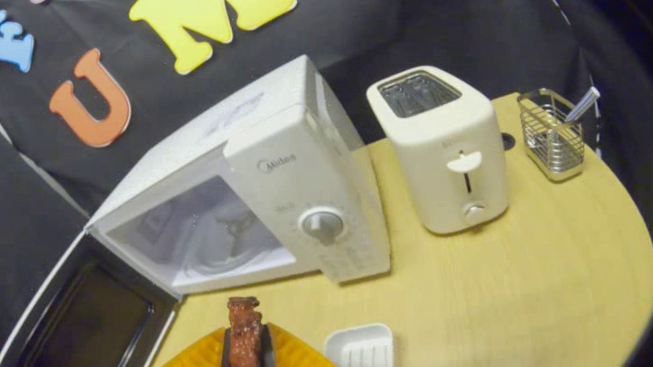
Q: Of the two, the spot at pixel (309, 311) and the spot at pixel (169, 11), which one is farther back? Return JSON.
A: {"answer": "spot at pixel (169, 11)"}
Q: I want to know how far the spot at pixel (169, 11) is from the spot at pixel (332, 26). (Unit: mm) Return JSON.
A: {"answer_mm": 388}
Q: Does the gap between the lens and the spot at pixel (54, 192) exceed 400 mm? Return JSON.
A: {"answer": true}
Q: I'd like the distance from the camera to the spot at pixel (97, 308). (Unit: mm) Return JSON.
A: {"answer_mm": 301}
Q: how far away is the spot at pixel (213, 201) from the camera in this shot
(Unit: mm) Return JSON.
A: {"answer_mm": 586}
